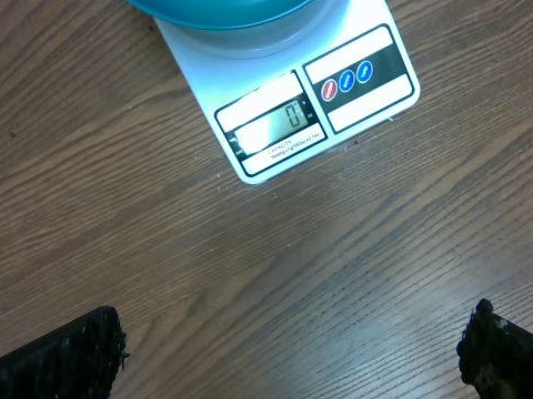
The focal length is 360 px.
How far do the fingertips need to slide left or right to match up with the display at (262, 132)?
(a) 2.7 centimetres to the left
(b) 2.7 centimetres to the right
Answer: (a) 2.7 centimetres to the left
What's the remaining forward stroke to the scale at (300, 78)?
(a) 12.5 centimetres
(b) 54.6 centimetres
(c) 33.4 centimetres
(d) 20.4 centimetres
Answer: (d) 20.4 centimetres
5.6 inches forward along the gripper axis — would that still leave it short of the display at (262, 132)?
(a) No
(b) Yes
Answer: (b) Yes
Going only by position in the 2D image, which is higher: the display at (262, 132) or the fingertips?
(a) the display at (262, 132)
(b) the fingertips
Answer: (a) the display at (262, 132)
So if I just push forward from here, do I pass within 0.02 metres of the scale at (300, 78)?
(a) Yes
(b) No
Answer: (b) No
